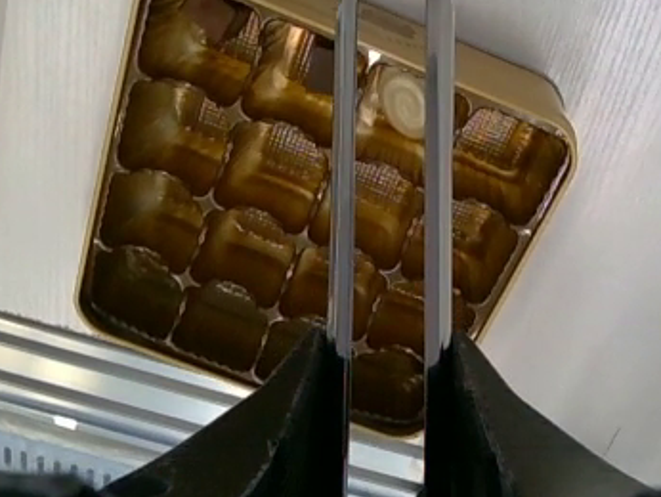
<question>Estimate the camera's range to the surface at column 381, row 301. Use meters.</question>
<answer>0.343</answer>
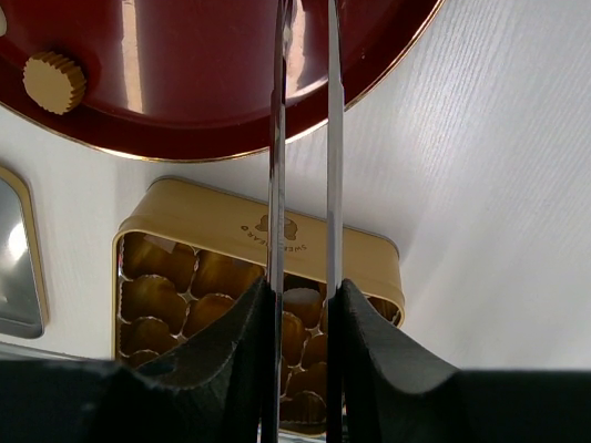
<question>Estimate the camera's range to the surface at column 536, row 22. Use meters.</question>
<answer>0.210</answer>
